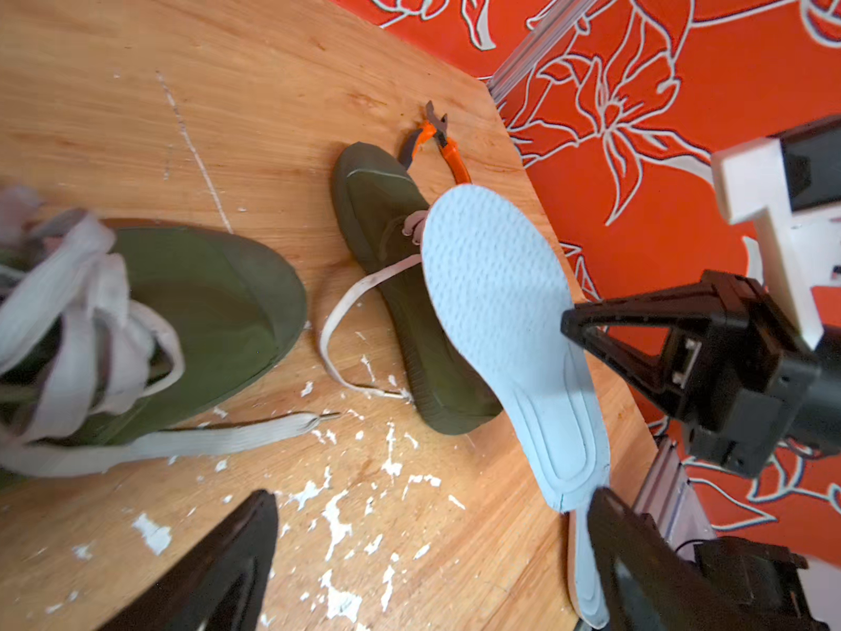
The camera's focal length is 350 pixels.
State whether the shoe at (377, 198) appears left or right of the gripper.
Left
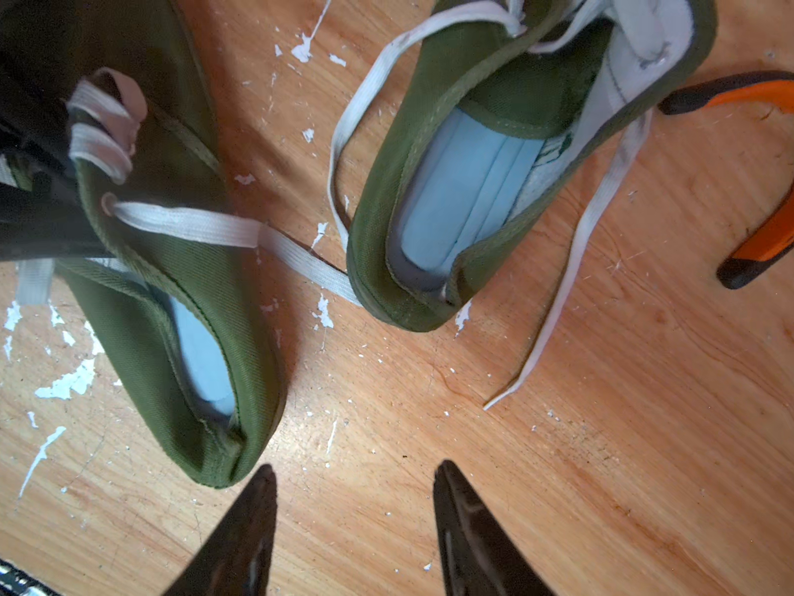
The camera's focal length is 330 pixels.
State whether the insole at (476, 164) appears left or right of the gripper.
Right
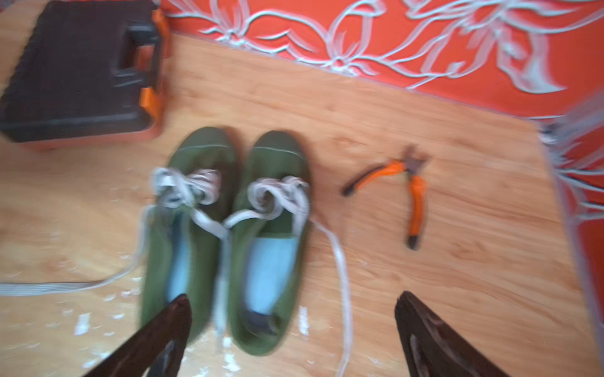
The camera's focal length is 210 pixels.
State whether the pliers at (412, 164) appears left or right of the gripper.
Right
